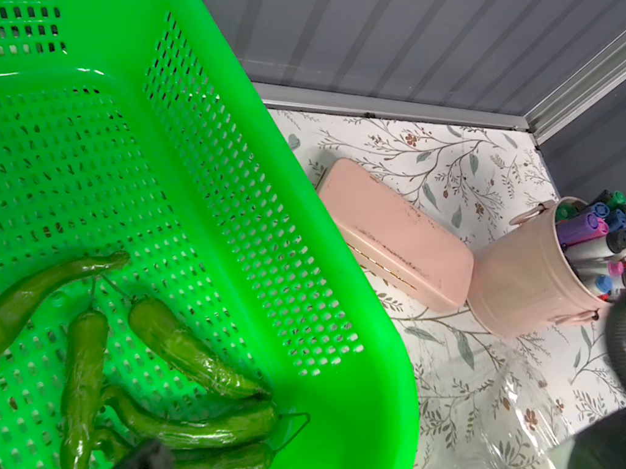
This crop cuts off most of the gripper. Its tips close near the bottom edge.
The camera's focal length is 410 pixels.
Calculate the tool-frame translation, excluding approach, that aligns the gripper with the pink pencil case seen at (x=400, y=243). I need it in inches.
1.2 right, 3.5 down
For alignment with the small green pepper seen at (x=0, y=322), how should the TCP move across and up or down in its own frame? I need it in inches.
7.4 left, 2.0 down
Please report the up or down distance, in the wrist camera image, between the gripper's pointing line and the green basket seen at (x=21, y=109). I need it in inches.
1.1 up
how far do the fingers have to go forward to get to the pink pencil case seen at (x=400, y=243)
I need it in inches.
9.9
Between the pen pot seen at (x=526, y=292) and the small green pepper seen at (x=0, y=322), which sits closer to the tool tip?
small green pepper
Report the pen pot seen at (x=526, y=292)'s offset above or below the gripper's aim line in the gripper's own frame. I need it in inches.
4.9 down
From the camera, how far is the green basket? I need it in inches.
10.9
